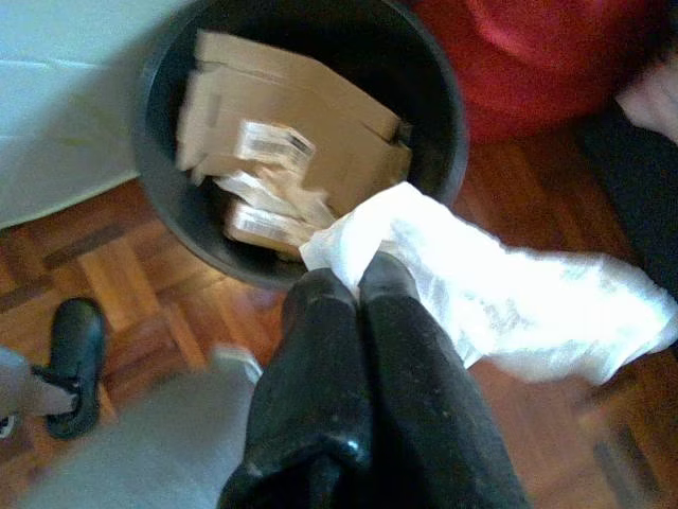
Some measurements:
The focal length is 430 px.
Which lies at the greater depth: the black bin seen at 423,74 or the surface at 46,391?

the surface at 46,391

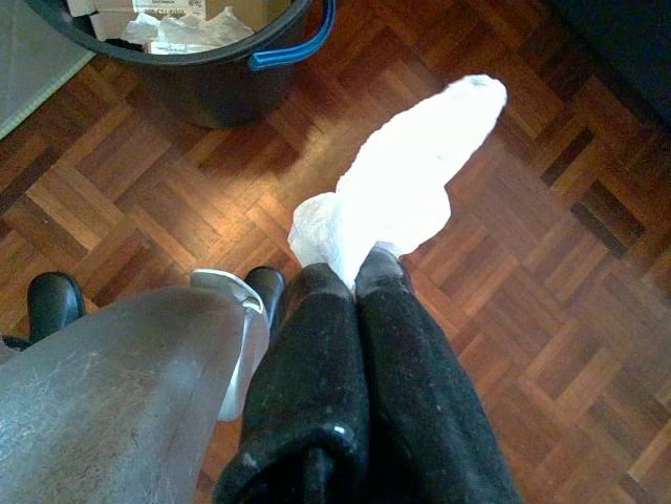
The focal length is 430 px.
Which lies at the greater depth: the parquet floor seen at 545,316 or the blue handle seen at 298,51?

the parquet floor

